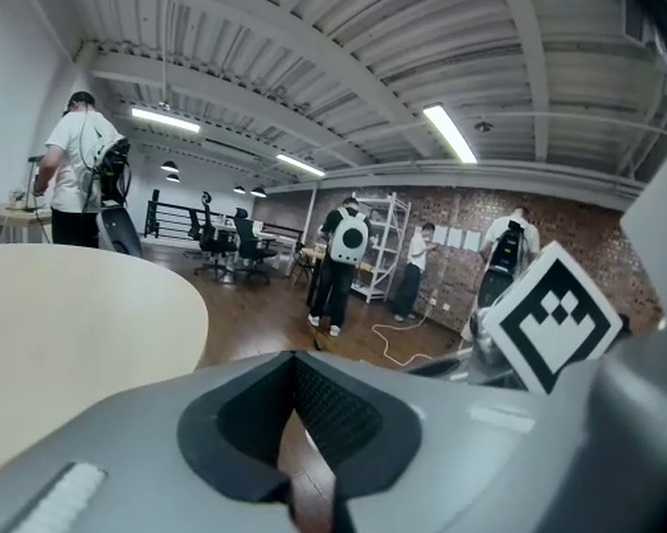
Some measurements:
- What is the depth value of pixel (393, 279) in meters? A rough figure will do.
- Around 3.7 m.
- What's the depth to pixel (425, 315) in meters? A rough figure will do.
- Around 3.3 m.
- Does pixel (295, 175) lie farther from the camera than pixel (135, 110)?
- Yes.
